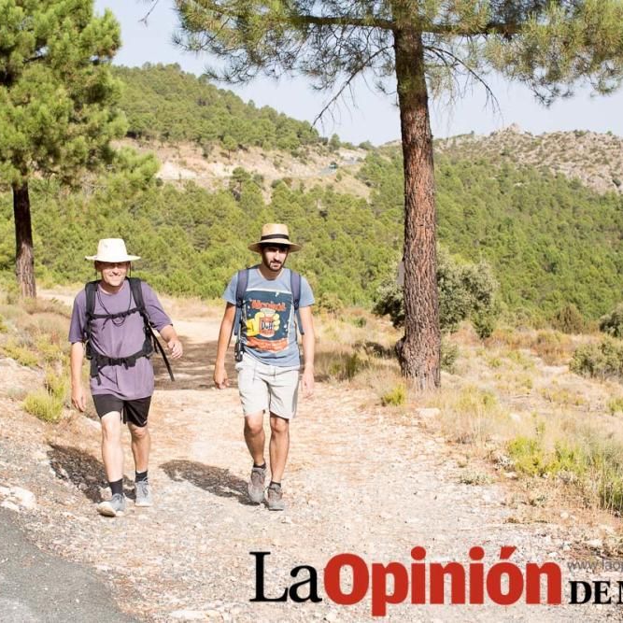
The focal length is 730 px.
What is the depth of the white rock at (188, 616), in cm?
357.6
